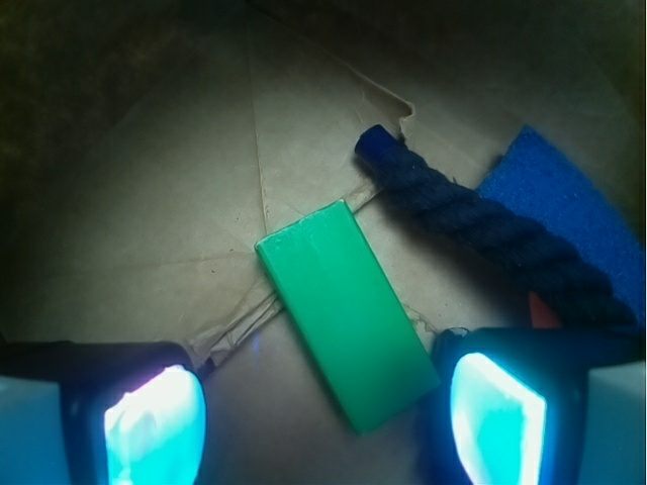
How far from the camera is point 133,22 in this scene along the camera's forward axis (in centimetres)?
11.2

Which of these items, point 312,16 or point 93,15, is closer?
point 93,15

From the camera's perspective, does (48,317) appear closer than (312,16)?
Yes

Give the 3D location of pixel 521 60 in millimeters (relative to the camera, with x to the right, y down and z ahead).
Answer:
(73, -64, 107)

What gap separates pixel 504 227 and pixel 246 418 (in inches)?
3.73

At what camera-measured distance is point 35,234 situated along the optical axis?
0.368 feet

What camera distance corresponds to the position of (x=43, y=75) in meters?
0.10

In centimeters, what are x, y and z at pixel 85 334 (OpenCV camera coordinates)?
(-7.2, 2.9, 10.5)

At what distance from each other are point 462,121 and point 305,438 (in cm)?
12.0

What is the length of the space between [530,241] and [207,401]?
10.5 centimetres

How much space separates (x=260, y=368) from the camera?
4.10 inches

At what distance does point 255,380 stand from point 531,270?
0.282ft

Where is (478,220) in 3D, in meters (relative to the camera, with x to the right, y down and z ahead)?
(0.049, -0.008, 0.094)

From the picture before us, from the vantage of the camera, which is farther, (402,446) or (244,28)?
(244,28)

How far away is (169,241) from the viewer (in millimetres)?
113

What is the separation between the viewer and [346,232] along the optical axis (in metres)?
0.10

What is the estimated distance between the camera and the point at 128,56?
0.12 metres

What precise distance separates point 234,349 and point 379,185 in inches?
2.79

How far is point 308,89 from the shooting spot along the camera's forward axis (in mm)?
125

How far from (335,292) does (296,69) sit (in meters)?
0.09

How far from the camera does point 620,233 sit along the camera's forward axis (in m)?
0.09
